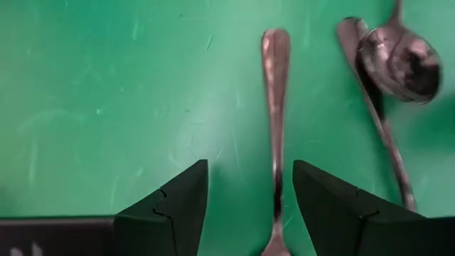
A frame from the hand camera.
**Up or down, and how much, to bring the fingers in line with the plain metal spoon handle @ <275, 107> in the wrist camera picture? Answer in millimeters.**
24 mm up

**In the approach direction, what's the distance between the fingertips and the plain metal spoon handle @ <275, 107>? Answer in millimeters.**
27 mm

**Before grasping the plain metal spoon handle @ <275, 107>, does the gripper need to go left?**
Nope

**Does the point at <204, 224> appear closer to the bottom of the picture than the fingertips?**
Yep

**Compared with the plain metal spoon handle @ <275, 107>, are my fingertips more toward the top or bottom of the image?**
Bottom

